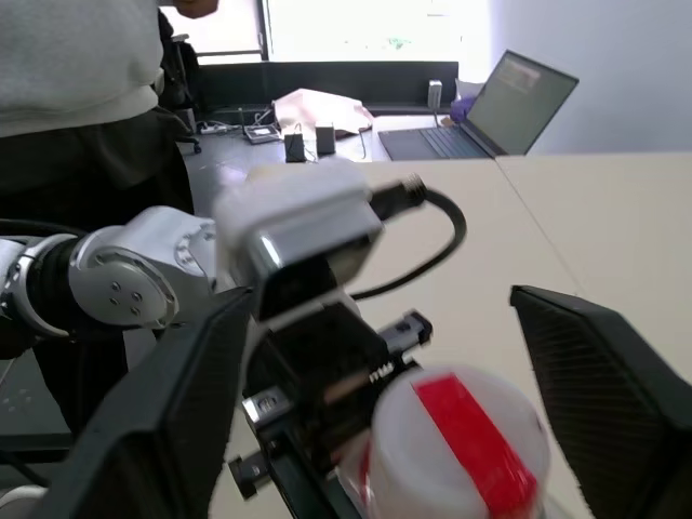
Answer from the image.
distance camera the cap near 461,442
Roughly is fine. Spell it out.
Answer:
nine centimetres
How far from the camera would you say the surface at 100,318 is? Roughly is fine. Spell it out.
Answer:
twenty-four centimetres
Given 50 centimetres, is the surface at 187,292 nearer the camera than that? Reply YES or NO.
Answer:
YES
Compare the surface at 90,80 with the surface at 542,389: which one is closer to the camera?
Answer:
the surface at 542,389
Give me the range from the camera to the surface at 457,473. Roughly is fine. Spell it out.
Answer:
nine centimetres
